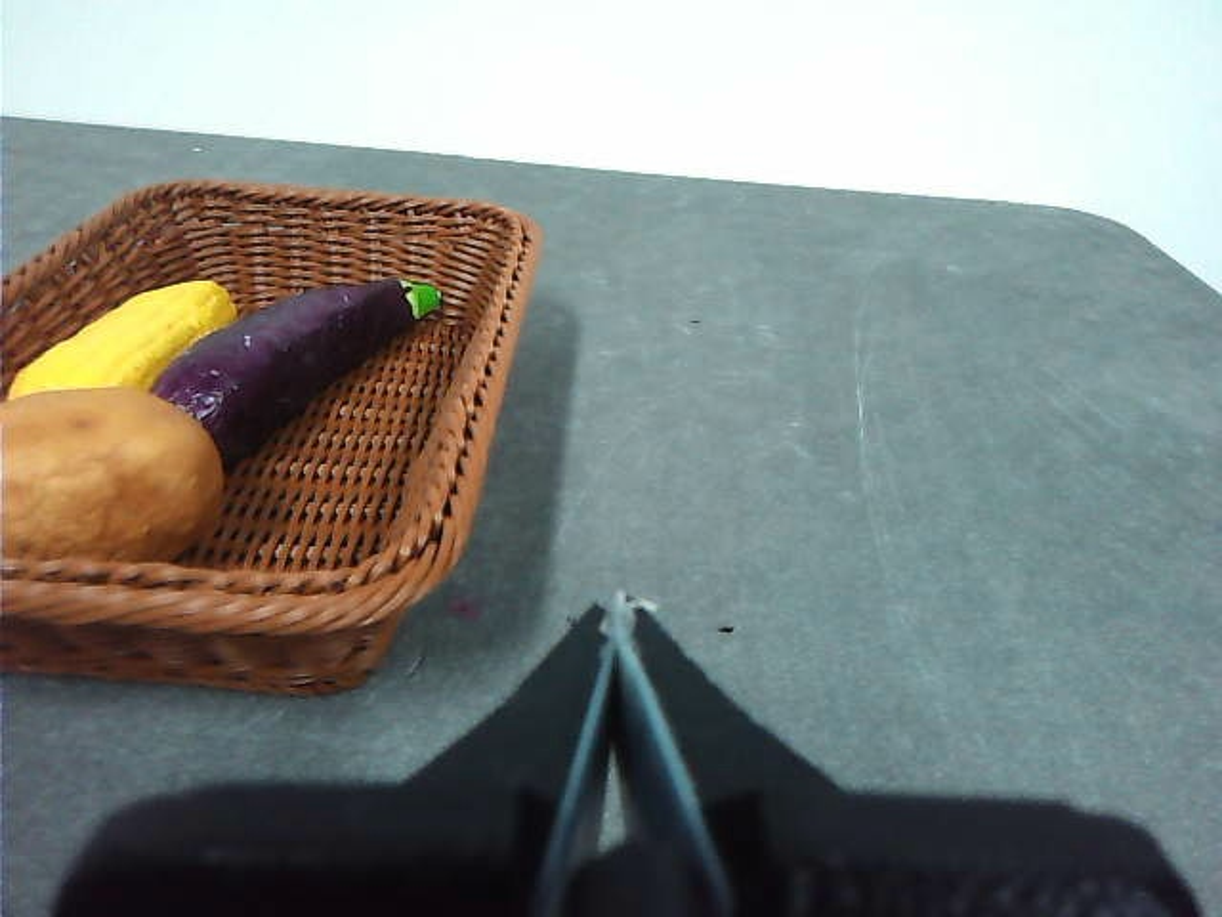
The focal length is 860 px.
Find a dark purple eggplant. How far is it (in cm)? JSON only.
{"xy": [289, 350], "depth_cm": 33.1}
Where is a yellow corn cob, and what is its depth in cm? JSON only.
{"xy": [128, 335], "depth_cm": 31.9}
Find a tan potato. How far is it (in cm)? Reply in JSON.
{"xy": [102, 474], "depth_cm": 24.0}
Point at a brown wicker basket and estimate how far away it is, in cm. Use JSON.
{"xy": [304, 497], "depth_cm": 31.5}
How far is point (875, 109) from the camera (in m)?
0.681
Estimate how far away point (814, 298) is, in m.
0.542
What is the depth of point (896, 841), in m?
0.054
